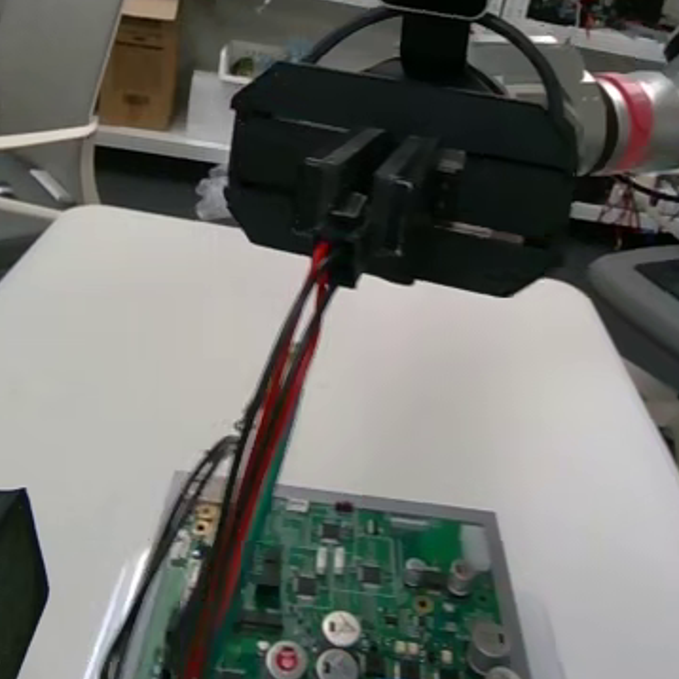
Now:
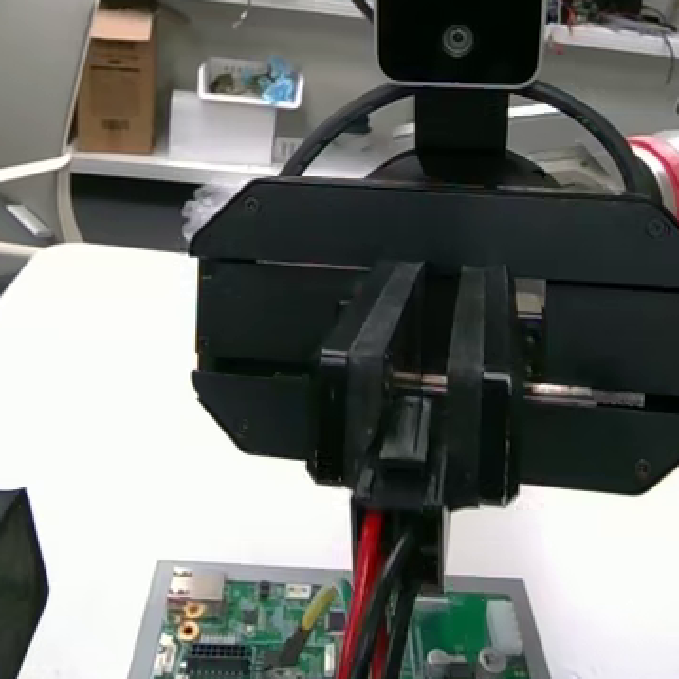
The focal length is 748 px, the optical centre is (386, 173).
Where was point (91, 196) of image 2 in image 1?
[110, 169]
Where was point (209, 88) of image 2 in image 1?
[230, 69]
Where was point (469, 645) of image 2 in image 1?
[443, 559]
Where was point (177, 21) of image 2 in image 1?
[202, 3]
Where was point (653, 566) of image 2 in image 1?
[621, 530]
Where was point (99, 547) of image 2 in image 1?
[115, 473]
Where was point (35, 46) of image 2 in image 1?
[68, 18]
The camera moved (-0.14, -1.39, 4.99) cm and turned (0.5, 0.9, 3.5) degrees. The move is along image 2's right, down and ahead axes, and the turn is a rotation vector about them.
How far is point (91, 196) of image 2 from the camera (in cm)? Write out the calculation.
In image 1: (110, 169)
Lens distortion: small
Corrected for the turn = (110, 169) rotated by (-0.5, -0.9, -3.5) degrees = (97, 193)
Disparity in x = 97 - 91 = 6 px, too small to triangulate
Depth by eye ≈ 258.9 cm
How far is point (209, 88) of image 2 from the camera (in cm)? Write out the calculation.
In image 1: (230, 69)
Lens distortion: small
Corrected for the turn = (230, 69) rotated by (-0.5, -0.9, -3.5) degrees = (212, 85)
Disparity in x = 212 - 209 = 3 px, too small to triangulate
Depth by eye ≈ 262.6 cm
